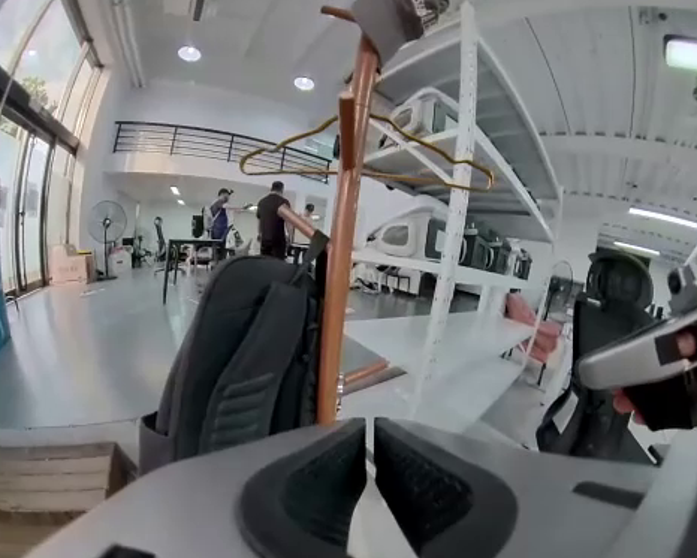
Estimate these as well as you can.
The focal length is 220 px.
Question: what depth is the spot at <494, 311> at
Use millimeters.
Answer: Around 2198 millimeters.

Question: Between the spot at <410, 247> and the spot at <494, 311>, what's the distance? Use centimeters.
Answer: Just about 205.1 centimeters.

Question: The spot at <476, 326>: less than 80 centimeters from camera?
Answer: No.

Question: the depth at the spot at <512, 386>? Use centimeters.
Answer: Around 171.5 centimeters.

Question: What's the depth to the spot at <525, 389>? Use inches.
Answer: Approximately 65.1 inches.

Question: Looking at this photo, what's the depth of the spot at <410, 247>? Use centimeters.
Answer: The depth is 76.9 centimeters.

